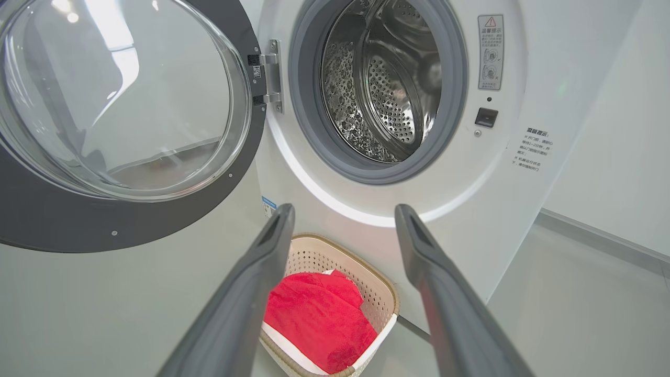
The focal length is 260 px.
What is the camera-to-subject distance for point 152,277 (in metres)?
0.614

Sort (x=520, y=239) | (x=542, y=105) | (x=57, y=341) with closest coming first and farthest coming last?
1. (x=542, y=105)
2. (x=520, y=239)
3. (x=57, y=341)

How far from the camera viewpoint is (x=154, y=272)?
63.1 cm

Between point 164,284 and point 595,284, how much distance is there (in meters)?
1.102

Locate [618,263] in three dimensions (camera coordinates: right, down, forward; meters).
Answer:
(0.852, 0.229, 0.719)

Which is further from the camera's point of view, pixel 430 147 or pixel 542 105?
pixel 430 147

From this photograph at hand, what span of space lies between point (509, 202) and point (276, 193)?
0.492m

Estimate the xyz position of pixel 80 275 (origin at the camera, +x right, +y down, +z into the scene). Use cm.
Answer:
(-61.9, 21.7, 61.0)

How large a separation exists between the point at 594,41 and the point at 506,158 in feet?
0.418

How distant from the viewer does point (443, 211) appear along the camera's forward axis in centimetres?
37.2

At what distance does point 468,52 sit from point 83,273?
0.913m

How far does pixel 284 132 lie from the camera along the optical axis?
1.809 ft

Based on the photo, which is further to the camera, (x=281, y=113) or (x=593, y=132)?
(x=593, y=132)

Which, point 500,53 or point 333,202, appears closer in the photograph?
point 500,53

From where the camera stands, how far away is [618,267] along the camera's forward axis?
705 millimetres

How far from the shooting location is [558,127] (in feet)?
0.812

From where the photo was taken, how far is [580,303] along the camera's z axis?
1.977 ft

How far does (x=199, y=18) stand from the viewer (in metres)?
0.370

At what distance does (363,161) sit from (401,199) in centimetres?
10.8

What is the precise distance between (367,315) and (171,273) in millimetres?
483

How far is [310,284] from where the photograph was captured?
496 millimetres

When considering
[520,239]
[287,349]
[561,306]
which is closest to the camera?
[520,239]

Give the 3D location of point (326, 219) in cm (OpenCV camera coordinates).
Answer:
(-1.3, 7.0, 55.2)
